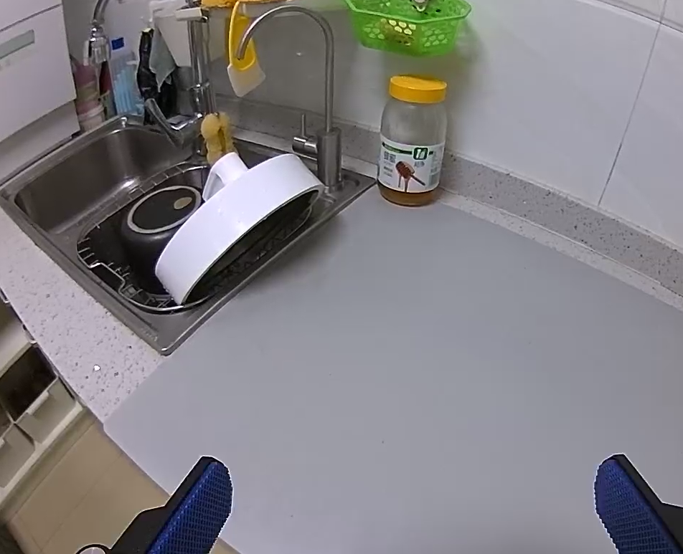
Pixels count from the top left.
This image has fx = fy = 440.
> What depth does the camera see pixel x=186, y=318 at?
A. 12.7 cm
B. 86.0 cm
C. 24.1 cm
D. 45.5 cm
D. 45.5 cm
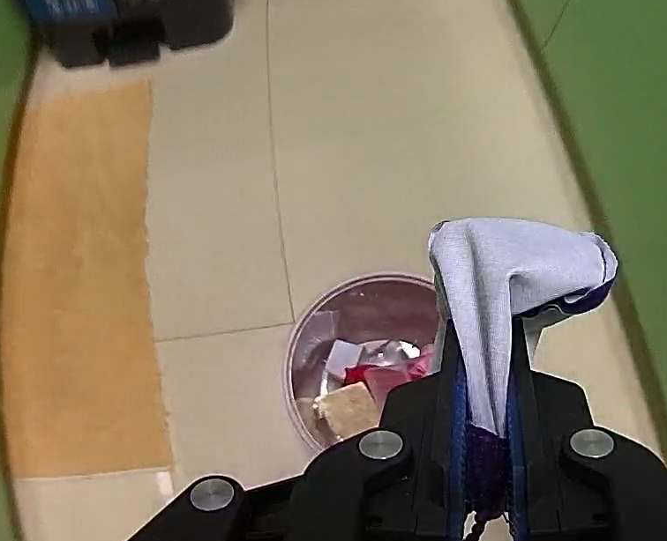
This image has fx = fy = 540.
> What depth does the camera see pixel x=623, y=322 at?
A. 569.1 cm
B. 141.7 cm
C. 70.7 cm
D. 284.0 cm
C. 70.7 cm
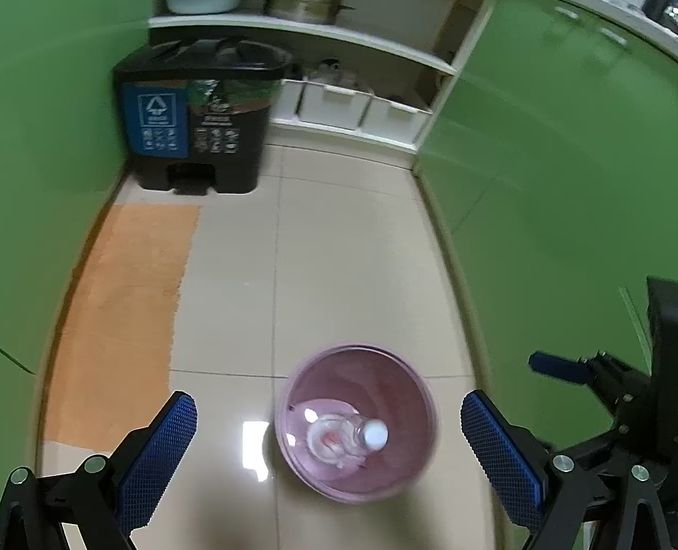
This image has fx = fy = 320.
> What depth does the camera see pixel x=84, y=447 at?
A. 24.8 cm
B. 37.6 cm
B. 37.6 cm
